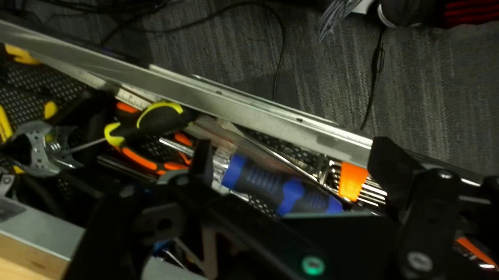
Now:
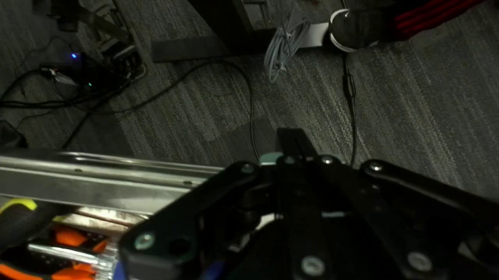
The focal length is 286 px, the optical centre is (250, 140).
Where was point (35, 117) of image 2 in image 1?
[65, 16]
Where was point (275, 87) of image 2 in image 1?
[308, 44]
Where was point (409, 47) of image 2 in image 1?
[446, 36]
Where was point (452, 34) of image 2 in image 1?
[490, 33]
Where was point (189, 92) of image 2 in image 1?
[223, 28]
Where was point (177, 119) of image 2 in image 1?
[206, 53]
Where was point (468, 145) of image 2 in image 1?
[465, 140]
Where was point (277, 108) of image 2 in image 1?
[304, 65]
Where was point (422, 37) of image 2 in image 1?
[462, 30]
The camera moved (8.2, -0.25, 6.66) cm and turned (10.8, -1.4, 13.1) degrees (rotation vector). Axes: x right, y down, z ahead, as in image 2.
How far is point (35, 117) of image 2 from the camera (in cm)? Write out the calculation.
Same point in image 1: (65, 16)
Lens distortion: small
With the camera's turn undone = (65, 16) rotated by (-10.8, 1.4, -13.1) degrees = (67, 117)
Parallax in x = 67 - 35 = 32 px
Pixels from centre = 67 - 250 = -183 px
Depth = (focal length × move right - pixels from centre × move ahead) / parallax = (286 × 8.2 - (-183) × 6.66) / 32 = (2345.2 - (-1218.78)) / 32 = 3563.98 / 32 = 111.4 cm
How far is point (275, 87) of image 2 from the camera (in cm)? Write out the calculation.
Same point in image 1: (308, 44)
Lens distortion: small
With the camera's turn undone = (308, 44) rotated by (-10.8, 1.4, -13.1) degrees = (296, 90)
Parallax in x = 296 - 275 = 21 px
Pixels from centre = 296 - 250 = 46 px
Depth = (focal length × move right - pixels from centre × move ahead) / parallax = (286 × 8.2 - 46 × 6.66) / 21 = (2345.2 - 306.36) / 21 = 2038.84 / 21 = 97.1 cm
